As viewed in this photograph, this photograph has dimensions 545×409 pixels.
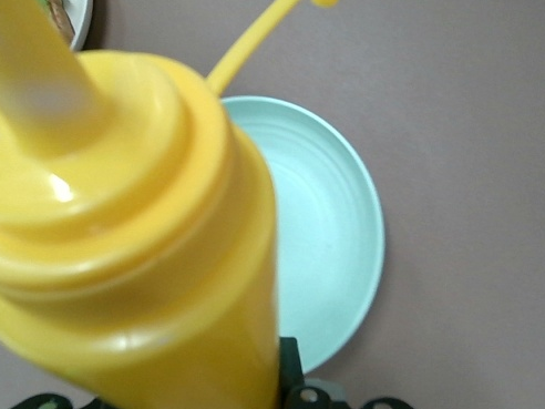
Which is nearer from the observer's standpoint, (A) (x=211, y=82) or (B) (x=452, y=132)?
(A) (x=211, y=82)

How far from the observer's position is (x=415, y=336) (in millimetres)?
281

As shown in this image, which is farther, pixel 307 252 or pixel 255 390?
pixel 307 252

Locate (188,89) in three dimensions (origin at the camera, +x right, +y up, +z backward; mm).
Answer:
(-12, 17, -62)

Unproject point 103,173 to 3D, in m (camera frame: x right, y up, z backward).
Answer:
(-0.020, 0.004, -0.051)

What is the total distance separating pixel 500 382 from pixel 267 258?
0.861 feet

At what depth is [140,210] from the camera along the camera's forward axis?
5.2 centimetres

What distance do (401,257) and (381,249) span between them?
0.101ft

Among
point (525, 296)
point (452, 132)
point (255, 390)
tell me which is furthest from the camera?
point (452, 132)

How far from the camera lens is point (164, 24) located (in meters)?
0.359

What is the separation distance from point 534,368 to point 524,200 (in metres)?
0.102

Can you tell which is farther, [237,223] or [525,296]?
[525,296]

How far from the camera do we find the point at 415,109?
0.294 m

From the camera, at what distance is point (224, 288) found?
6.2 centimetres

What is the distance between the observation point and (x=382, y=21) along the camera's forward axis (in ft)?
1.005

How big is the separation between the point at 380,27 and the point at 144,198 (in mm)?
298

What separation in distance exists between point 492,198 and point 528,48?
0.328 feet

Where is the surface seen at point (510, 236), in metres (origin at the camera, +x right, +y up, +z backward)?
(0.148, -0.020, -0.271)

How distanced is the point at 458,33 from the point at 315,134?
0.384 ft

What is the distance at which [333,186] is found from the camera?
0.297 meters

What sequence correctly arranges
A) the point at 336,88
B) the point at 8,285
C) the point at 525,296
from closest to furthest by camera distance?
the point at 8,285 < the point at 525,296 < the point at 336,88

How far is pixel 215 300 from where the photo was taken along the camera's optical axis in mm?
62

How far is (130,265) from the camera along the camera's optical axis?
0.168ft
